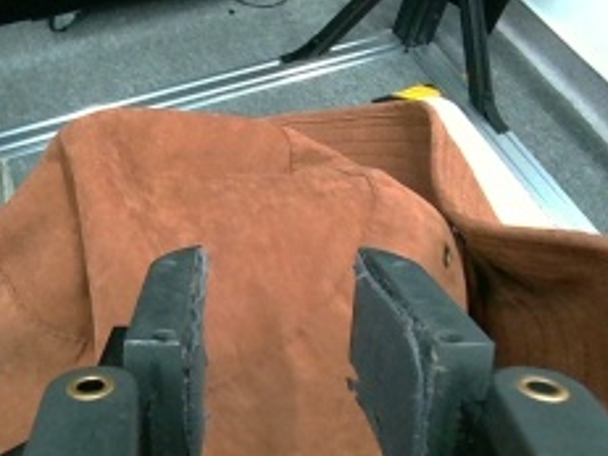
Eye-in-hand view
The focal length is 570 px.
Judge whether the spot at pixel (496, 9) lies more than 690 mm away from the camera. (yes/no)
Yes
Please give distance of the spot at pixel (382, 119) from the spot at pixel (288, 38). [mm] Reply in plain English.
The vector from the spot at pixel (382, 119) to the spot at pixel (288, 38) has a length of 1344 mm.
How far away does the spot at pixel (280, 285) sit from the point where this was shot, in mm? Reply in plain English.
The camera sees the spot at pixel (280, 285) at a depth of 165 mm.
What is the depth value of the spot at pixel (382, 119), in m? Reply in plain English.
Seen from the camera, the spot at pixel (382, 119) lies at a depth of 0.306 m.
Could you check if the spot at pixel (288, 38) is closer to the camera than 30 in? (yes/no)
No
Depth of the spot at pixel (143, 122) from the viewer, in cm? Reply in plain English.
The estimated depth of the spot at pixel (143, 122) from the camera is 21.2 cm.
